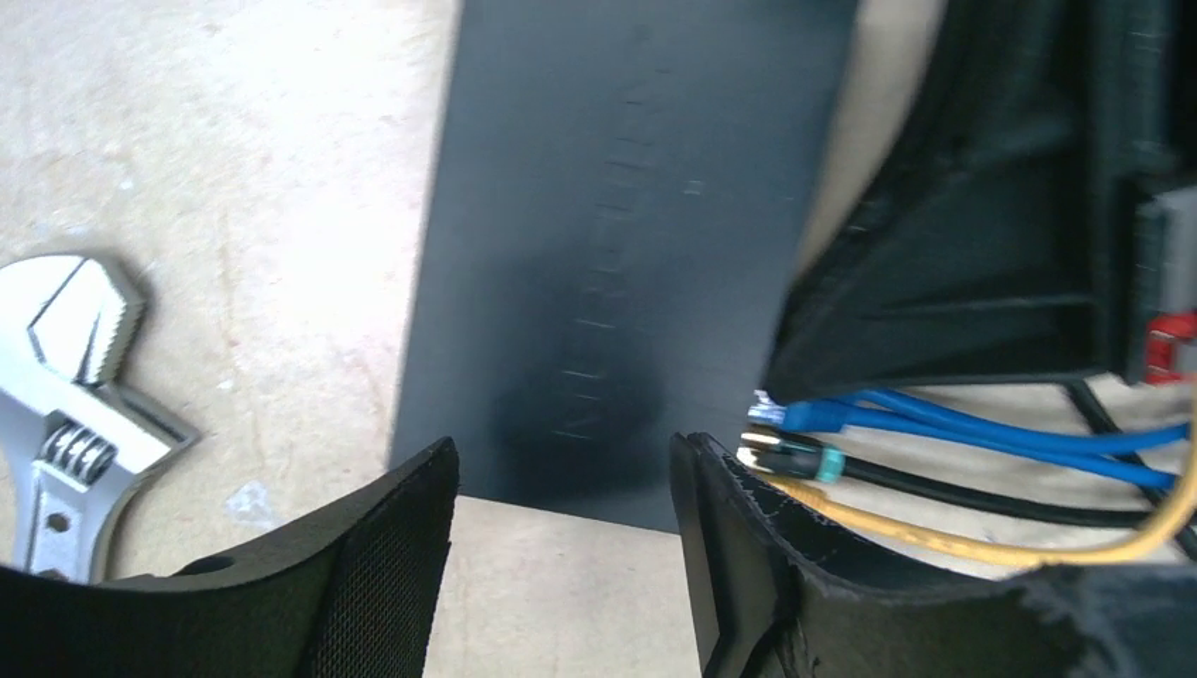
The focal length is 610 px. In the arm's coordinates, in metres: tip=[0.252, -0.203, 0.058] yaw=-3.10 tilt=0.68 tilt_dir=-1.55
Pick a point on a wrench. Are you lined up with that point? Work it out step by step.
Wrench: at (89, 437)
Going straight down, the gripper lands at: (577, 420)
Gap right in the picture ≈ -0.144 m
Gap up in the picture ≈ -0.009 m
Picture right, in the arm's axes = (cos(yaw), sin(yaw)) = (cos(-3.10), sin(-3.10)) = (-0.999, -0.042)
Picture up, in the arm's axes = (-sin(yaw), cos(yaw)) = (0.042, -0.999)
Move = gap right × picture right + gap up × picture up = -0.144 × (-0.999, -0.042) + (-0.009) × (0.042, -0.999) = (0.143, 0.015) m
Target = tip + move = (0.252, -0.203) + (0.143, 0.015) = (0.395, -0.188) m
Distance to move = √(0.143² + 0.015²) = 0.144 m
Lined up (within 0.02 m)? 0.144 ≥ 0.02, so no
